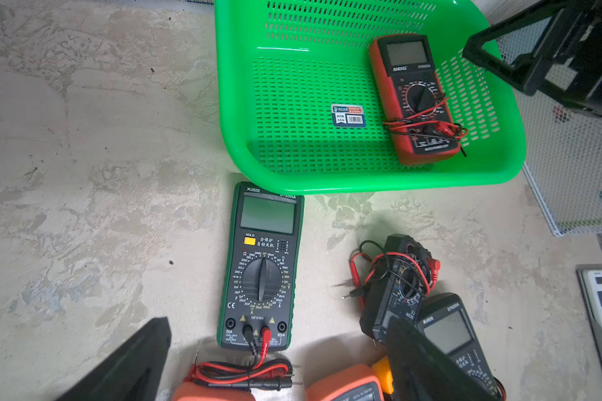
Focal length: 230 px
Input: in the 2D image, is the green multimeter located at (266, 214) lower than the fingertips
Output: No.
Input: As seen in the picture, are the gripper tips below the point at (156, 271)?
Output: Yes.
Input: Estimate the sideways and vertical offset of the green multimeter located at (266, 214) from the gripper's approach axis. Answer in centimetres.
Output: The in-plane displacement from the gripper axis to the green multimeter located at (266, 214) amounts to 1.8 centimeters to the left and 4.7 centimeters down.
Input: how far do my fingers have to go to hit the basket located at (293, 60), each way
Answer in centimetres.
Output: It's 1.8 centimeters to the right, 10.7 centimeters up and 33.6 centimeters forward.
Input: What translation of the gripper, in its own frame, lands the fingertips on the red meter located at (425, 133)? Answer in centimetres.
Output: 19.8 centimeters to the right, 2.2 centimeters up and 25.8 centimeters forward to reach the red meter located at (425, 133).
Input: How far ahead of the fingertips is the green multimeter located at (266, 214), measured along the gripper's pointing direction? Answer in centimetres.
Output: 16.9 centimeters more.
